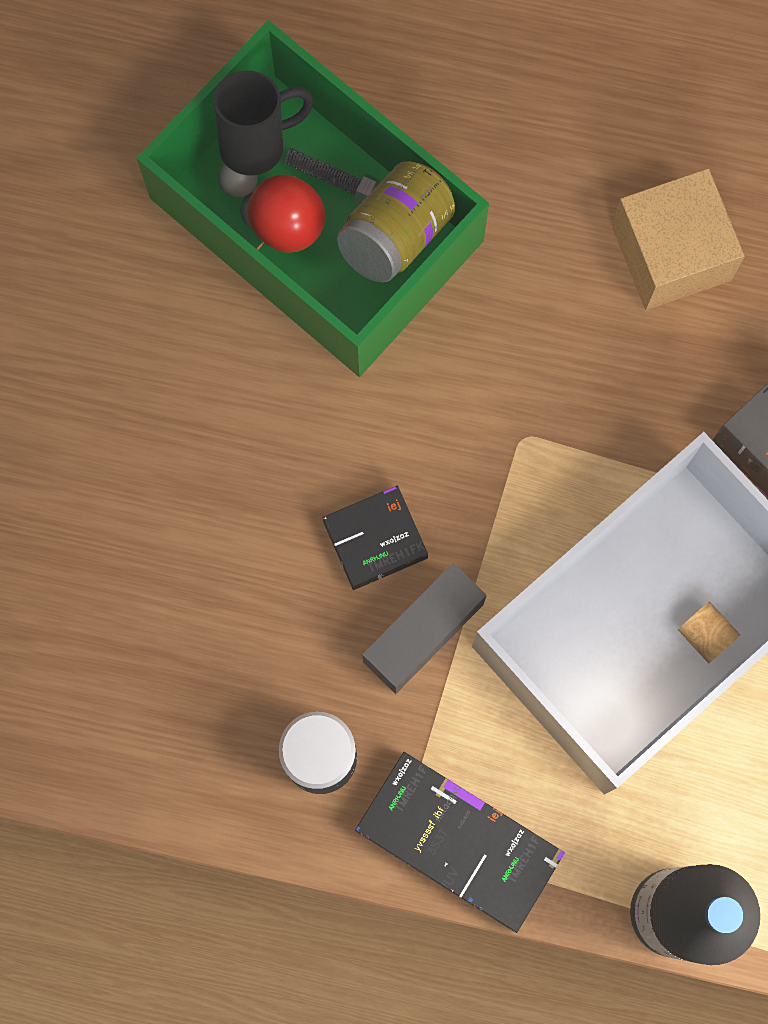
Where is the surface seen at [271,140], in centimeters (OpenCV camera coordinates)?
(-11.4, -37.7, 203.5)

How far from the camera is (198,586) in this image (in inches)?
81.40

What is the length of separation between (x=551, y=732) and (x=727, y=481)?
0.307 metres

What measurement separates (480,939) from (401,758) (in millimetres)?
964

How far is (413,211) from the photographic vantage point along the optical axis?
78.29 inches

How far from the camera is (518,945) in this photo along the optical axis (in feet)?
9.426

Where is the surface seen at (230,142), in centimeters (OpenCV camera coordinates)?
(-15.6, -37.4, 202.9)

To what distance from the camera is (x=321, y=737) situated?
1928 mm

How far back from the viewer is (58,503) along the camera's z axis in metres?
2.085

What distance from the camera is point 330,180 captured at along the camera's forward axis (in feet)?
6.985

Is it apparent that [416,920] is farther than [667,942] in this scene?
Yes

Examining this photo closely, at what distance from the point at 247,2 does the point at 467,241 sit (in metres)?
0.384

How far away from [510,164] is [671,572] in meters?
0.473

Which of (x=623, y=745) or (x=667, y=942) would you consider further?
(x=623, y=745)

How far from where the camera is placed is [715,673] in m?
2.045

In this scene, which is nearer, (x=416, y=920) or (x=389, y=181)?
(x=389, y=181)

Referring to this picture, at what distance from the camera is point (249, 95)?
205.5 cm
